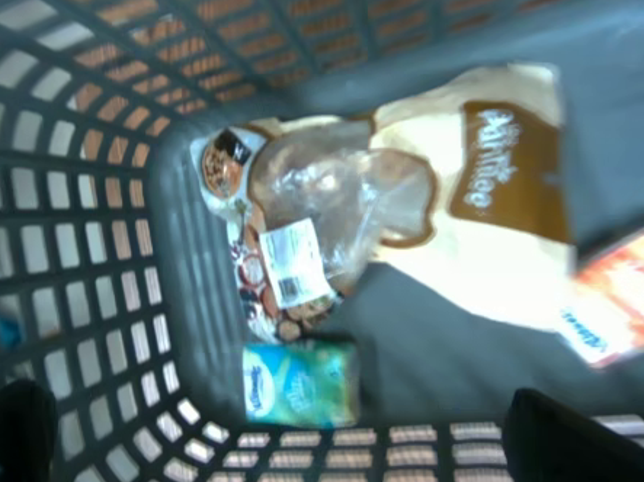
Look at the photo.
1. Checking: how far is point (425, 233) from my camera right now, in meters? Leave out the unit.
0.285
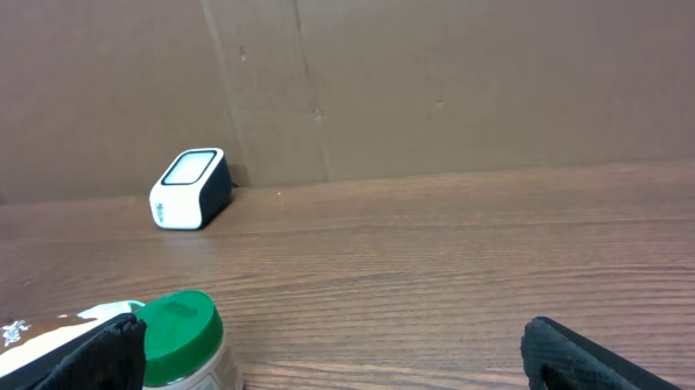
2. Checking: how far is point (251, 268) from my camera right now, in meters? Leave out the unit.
0.456
